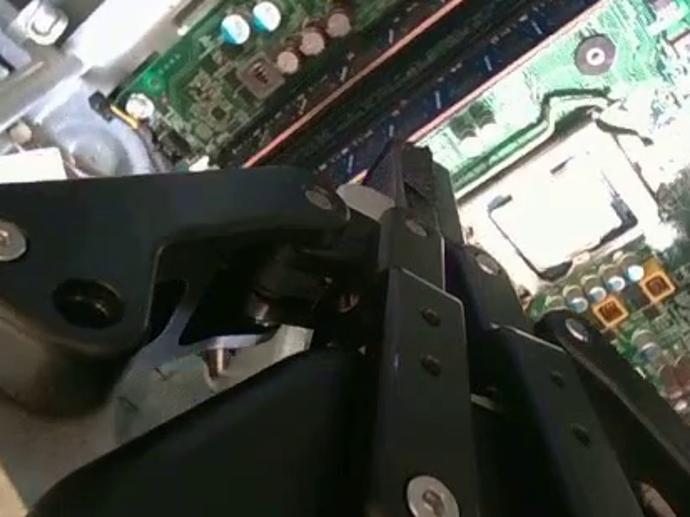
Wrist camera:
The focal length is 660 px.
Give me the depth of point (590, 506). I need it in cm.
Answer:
It's about 7.0 centimetres away.
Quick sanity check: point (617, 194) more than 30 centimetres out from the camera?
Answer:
No.
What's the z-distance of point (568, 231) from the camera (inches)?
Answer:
Around 8.5 inches.
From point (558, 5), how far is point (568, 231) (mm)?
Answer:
roughly 81 millimetres
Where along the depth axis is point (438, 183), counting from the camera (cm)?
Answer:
14.4 centimetres, roughly.
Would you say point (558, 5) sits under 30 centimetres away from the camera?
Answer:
Yes.
